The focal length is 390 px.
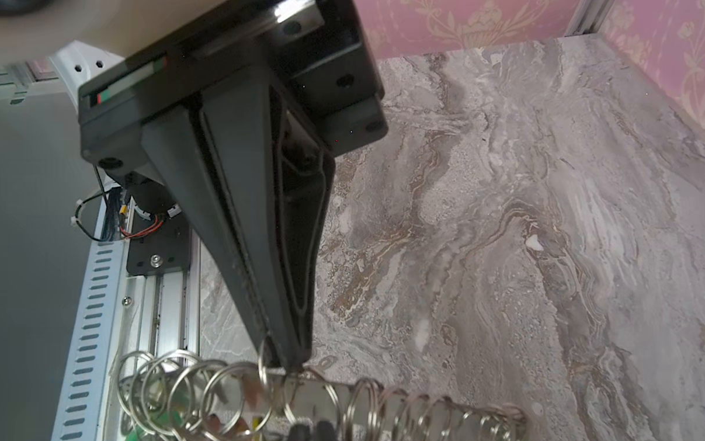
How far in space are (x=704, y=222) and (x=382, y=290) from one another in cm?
40.1

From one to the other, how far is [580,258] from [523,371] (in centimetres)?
15.6

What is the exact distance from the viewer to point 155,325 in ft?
1.293

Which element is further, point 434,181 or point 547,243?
point 434,181

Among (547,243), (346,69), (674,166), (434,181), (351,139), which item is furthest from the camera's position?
(674,166)

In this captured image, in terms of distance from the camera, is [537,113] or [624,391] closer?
[624,391]

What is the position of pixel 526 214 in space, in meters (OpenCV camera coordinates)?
(0.210, -0.008, 0.512)

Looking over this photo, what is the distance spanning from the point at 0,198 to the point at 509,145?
69.1 centimetres

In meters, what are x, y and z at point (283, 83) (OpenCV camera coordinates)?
(-0.023, -0.043, 0.129)

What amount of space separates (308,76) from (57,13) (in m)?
0.078

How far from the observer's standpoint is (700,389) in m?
0.405

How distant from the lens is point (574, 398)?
0.390m

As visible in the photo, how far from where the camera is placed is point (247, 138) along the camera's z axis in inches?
4.40

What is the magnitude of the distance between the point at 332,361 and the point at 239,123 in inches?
12.56

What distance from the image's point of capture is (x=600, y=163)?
1.872 feet

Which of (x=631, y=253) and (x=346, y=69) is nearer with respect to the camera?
(x=346, y=69)

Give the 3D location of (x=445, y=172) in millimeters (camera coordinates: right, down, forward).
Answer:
(120, -60, 544)

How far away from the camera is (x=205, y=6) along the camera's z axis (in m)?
0.115

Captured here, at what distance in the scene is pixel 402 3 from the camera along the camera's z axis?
0.701m

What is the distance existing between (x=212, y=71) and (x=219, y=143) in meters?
0.020

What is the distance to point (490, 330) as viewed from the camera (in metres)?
0.421

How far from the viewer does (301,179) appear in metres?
0.148

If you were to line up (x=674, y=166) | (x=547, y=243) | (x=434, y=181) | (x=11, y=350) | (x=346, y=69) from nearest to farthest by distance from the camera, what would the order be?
1. (x=346, y=69)
2. (x=11, y=350)
3. (x=547, y=243)
4. (x=434, y=181)
5. (x=674, y=166)
